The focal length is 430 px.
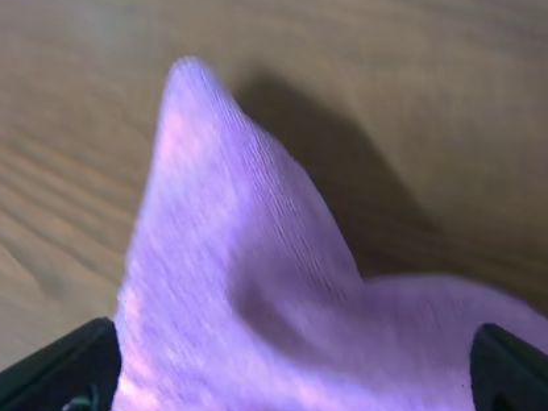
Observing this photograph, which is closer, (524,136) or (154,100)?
(524,136)

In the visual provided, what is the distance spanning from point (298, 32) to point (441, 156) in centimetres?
10.9

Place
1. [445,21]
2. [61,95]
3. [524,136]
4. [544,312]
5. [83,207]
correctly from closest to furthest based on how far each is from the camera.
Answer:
[544,312]
[524,136]
[445,21]
[83,207]
[61,95]

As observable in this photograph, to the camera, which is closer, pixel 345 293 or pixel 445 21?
pixel 345 293

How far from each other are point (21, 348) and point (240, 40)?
0.677 ft

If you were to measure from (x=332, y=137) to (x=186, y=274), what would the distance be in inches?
3.87

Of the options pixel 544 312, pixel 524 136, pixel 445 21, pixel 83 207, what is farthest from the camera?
pixel 83 207

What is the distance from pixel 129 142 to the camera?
0.25 m

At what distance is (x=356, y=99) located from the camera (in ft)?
0.72

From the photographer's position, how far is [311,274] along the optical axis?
189 millimetres

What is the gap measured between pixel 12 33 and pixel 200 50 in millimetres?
153

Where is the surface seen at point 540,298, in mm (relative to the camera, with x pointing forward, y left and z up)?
(171, -110, -38)

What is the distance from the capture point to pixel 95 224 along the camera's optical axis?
0.784ft

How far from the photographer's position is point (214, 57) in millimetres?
252

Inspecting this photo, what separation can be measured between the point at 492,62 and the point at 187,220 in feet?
0.55

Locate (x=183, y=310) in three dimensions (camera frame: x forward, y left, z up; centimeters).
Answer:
(19.8, 4.1, -4.8)

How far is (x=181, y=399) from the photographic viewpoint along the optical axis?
19.3 centimetres

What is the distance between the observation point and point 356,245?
19.8cm

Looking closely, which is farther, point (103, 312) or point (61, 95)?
point (61, 95)

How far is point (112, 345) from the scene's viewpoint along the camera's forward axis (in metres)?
0.09

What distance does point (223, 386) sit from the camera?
0.613 ft

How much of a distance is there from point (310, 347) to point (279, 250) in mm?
43

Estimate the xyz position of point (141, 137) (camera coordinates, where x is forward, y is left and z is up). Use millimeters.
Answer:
(248, 76, 39)
